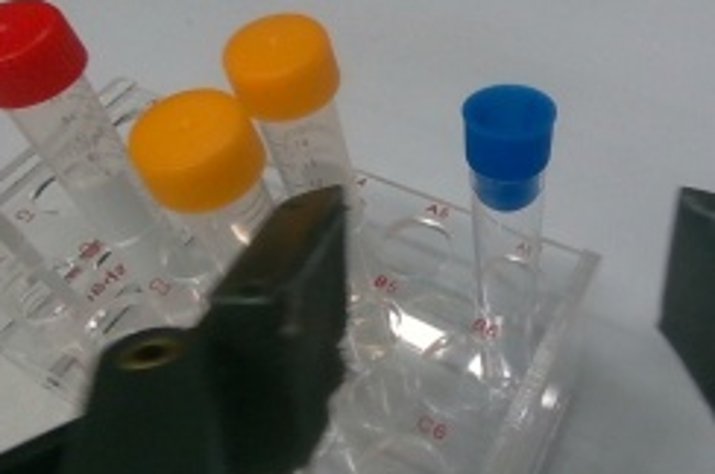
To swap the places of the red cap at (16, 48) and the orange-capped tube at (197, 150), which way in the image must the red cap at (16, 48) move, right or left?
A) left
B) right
B)
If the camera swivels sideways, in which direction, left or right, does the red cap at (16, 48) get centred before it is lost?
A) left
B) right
A)
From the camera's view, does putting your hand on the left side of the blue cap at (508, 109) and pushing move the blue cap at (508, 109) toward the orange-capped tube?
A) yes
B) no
B)
